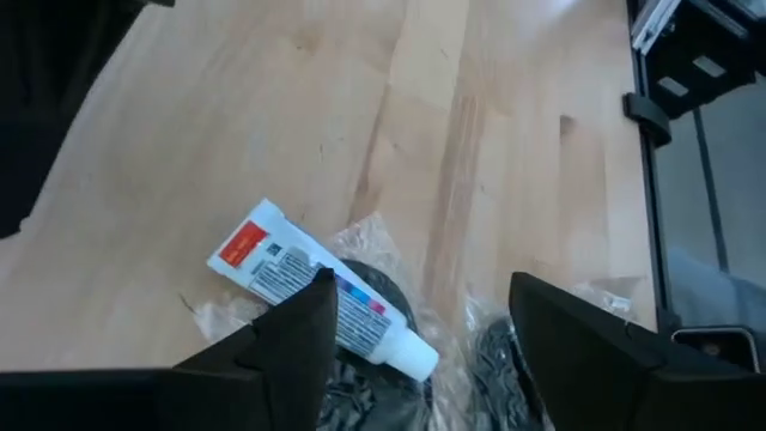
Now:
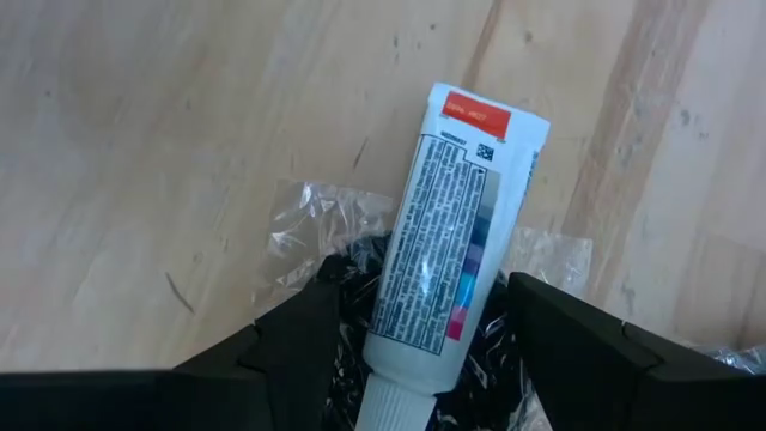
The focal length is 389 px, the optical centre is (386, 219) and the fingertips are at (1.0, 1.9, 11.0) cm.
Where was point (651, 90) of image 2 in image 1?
[463, 174]
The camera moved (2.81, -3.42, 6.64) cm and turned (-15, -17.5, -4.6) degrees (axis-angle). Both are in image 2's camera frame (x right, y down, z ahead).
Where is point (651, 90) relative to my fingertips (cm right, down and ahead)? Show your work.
Match in image 1: (463, 174)
Lens distortion: small, but the parallax is too slight for a reliable depth
Depth ≈ 12.7 cm
Right of the camera ≈ 8.8 cm
Down from the camera ≈ -4.3 cm
Offset = (right, down, depth) - fingertips = (8.8, -4.3, 12.7) - (1.0, 1.9, 11.0) = (7.8, -6.2, 1.7) cm
Is that point where the fingertips would close? no
